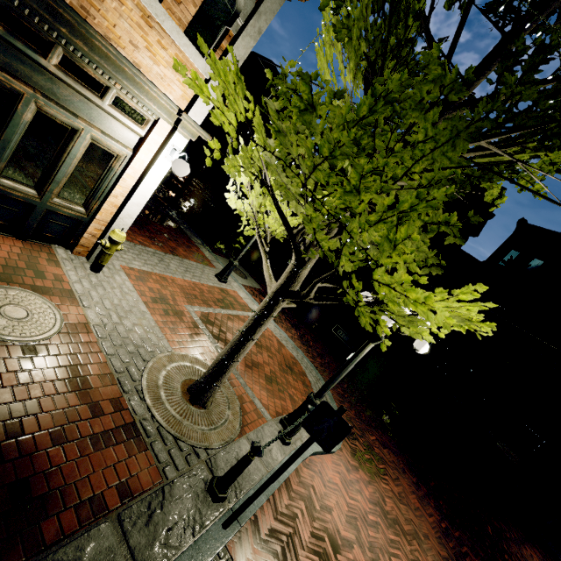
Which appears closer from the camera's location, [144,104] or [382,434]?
[144,104]

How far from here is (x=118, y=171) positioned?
16.7 ft

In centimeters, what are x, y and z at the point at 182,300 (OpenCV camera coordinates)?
(-243, 49, 696)

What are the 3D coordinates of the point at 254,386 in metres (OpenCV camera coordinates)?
(-0.56, 2.28, 6.06)

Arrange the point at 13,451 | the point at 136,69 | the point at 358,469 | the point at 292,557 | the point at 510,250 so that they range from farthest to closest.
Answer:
the point at 510,250 → the point at 358,469 → the point at 136,69 → the point at 292,557 → the point at 13,451

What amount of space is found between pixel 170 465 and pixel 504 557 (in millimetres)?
10640

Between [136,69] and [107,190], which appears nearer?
[136,69]

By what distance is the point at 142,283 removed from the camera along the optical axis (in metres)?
6.32

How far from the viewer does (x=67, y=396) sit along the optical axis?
10.7 feet

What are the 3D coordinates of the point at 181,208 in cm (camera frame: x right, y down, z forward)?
(-552, -401, 1555)

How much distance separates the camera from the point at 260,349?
7.71 metres

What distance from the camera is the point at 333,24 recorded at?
10.1ft

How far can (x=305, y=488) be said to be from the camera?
4816 mm

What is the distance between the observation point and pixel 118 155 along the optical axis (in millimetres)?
4992

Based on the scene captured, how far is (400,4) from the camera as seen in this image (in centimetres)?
257

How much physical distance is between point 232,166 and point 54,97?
129 inches

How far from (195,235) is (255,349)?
7.06 metres

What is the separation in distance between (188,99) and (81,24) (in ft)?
5.58

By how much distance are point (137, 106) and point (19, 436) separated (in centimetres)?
477

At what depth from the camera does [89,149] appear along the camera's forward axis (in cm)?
471

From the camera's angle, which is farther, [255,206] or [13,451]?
[255,206]

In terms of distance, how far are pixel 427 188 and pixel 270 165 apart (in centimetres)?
158

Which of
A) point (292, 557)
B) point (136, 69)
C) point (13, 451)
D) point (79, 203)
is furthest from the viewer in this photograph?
point (79, 203)
